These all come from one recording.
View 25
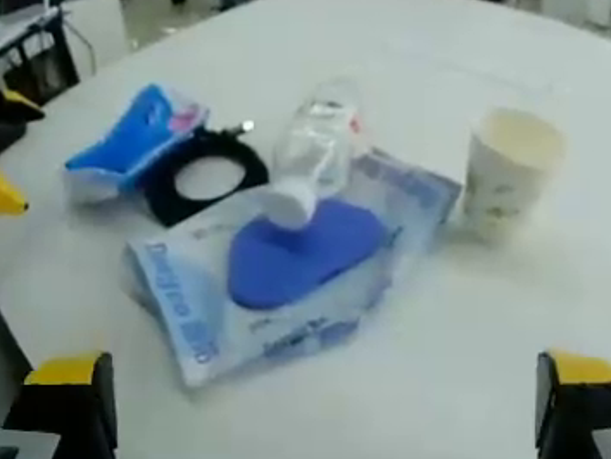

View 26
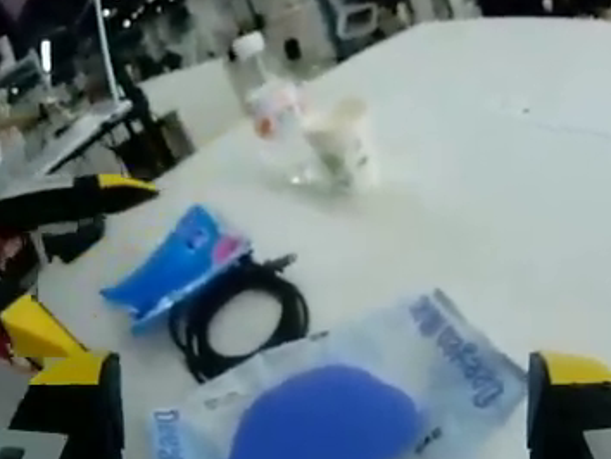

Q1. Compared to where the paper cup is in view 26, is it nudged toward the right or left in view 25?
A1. right

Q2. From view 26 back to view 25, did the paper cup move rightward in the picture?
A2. yes

